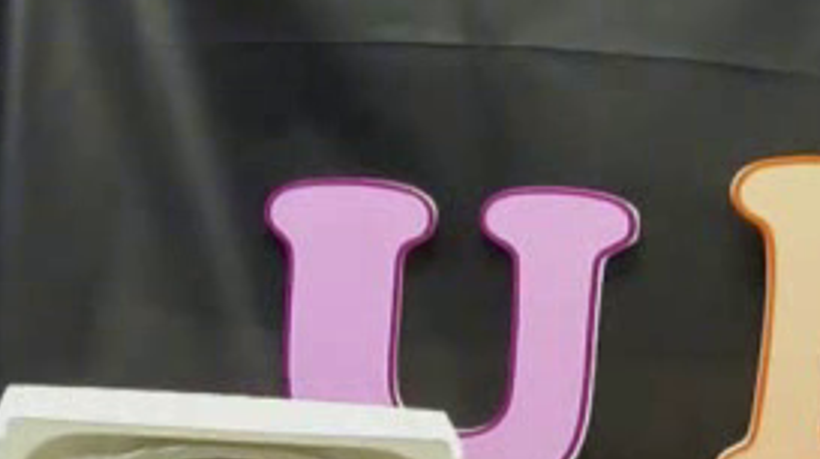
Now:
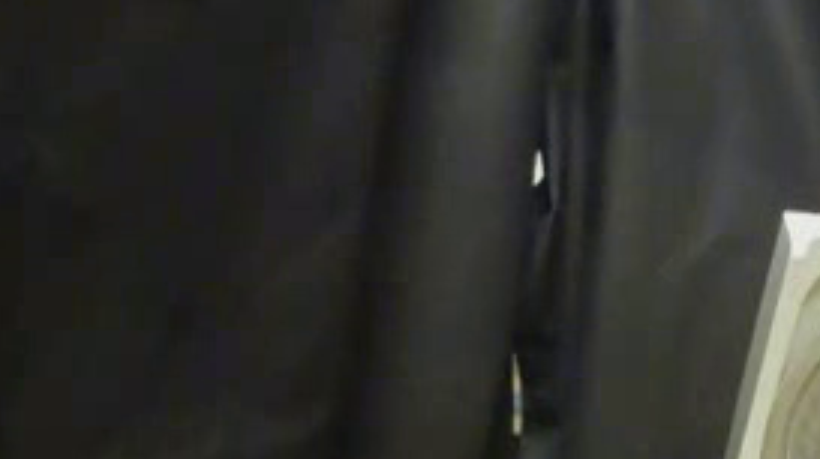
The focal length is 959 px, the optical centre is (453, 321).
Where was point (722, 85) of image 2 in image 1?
[121, 224]
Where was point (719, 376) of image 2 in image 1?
out of view
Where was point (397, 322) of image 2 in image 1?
out of view
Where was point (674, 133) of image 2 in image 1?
[62, 276]
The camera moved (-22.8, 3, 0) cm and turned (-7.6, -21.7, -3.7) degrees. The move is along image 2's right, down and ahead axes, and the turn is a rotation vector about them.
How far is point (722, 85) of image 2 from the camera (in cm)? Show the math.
In image 1: (121, 224)
Lens distortion: too large to triangulate
Depth by eye ~ 87.1 cm
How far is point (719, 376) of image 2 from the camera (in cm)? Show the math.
In image 1: out of view, so can't triangulate
Depth by eye ~ 89.0 cm
